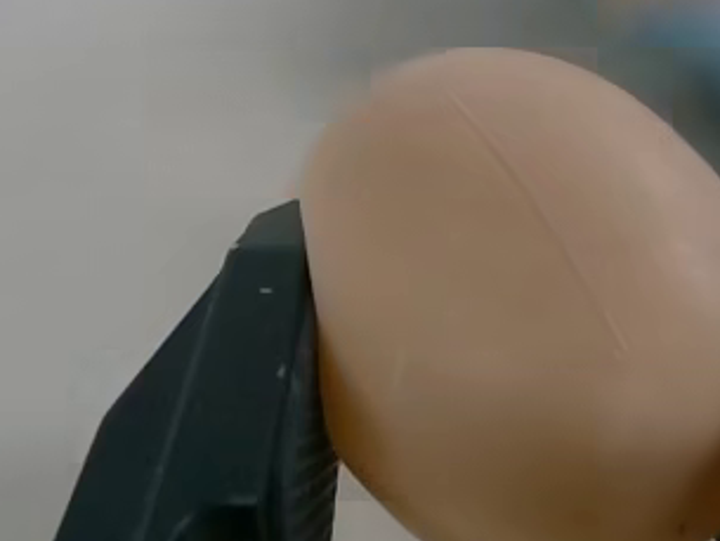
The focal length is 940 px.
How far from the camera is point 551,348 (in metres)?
0.067

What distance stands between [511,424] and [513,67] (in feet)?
0.105

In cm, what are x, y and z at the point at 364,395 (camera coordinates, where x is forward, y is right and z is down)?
(7.4, 0.0, 1.0)

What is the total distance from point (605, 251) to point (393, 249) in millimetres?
17

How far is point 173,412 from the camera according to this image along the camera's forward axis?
6.8 cm

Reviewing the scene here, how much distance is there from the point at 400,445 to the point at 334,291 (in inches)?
0.52

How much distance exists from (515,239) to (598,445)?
0.053 ft

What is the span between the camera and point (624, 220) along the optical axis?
70 millimetres

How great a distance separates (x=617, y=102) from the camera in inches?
3.13

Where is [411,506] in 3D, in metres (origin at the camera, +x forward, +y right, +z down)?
(0.073, 0.004, 0.018)

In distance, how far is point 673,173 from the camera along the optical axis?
74mm

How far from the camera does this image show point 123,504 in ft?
0.214

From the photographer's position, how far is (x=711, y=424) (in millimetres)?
68

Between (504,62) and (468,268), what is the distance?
0.022 metres

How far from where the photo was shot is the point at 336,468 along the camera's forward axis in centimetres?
8.3

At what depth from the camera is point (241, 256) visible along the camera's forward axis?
0.267 ft

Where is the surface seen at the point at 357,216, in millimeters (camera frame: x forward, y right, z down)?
(77, 0, -5)
